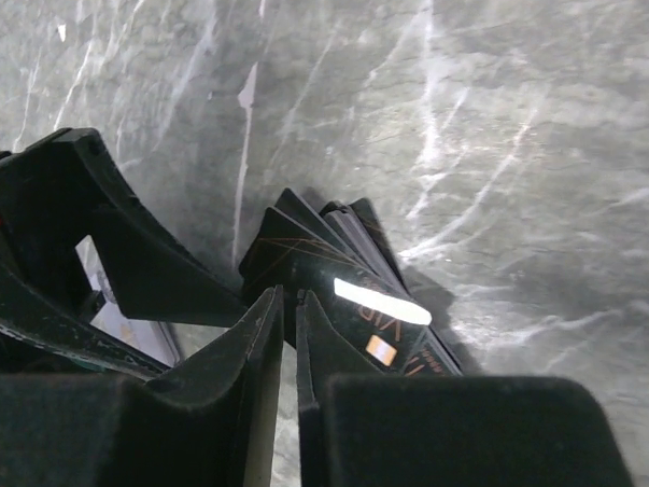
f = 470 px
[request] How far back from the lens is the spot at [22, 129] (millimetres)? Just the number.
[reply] 361
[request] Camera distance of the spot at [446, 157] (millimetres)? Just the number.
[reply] 167
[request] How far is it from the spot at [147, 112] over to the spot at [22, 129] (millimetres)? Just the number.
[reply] 173
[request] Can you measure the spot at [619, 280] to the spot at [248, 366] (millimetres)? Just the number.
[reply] 119
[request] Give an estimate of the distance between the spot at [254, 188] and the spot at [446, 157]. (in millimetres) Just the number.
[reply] 96
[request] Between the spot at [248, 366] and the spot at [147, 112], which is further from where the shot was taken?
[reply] spot at [147, 112]
